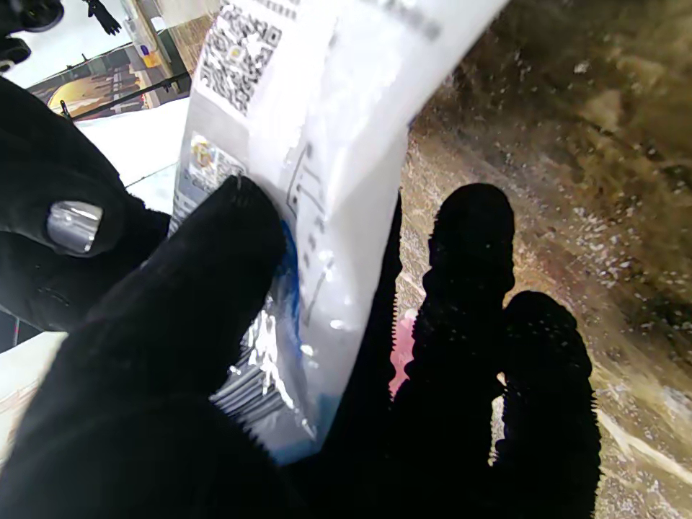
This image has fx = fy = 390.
Prompt: What margin of depth does point x=654, y=486 have over point x=647, y=132?
Response: ~48mm

Prompt: Which is further into the scene, point x=45, y=414 or point x=615, y=450?
Response: point x=615, y=450

Prompt: Can you tell how far point x=186, y=301 is from the camera?
Response: ~65mm

Prompt: How far away does point x=551, y=197 sit from the point where this was shot?
Response: ~108mm

Prompt: Depth to point x=637, y=68, please.
Response: ~76mm

Prompt: Estimate how far point x=45, y=414 lies from point x=654, y=486 in the physical scene.
Response: ~165mm

